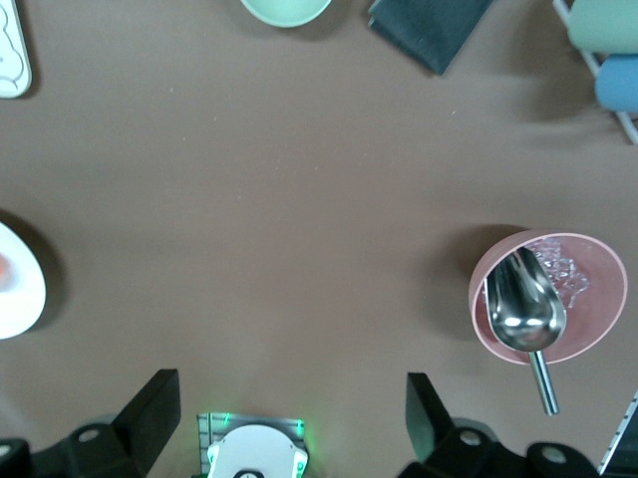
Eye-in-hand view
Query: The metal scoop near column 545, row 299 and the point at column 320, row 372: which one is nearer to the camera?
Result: the metal scoop near column 545, row 299
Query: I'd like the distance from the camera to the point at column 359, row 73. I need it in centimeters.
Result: about 49.2 cm
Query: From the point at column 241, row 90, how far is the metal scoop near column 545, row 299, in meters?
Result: about 0.488 m
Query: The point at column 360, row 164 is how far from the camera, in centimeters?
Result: about 53.4 cm
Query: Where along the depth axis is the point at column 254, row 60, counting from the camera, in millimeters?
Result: about 489 mm
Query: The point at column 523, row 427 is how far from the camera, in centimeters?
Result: about 69.9 cm
